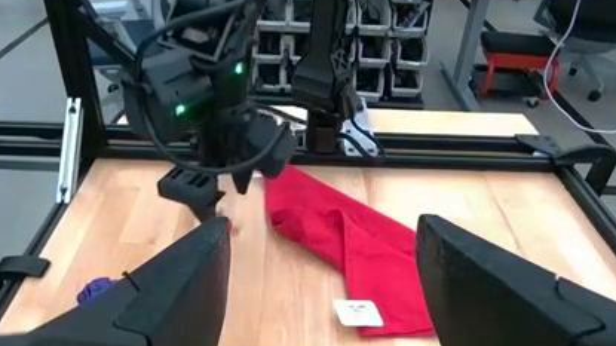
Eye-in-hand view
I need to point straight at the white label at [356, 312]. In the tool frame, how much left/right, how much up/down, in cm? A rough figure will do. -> 8 cm right, then 28 cm down
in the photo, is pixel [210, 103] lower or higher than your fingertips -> higher
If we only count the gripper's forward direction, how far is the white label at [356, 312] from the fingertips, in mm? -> 322 mm
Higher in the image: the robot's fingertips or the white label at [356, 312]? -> the robot's fingertips
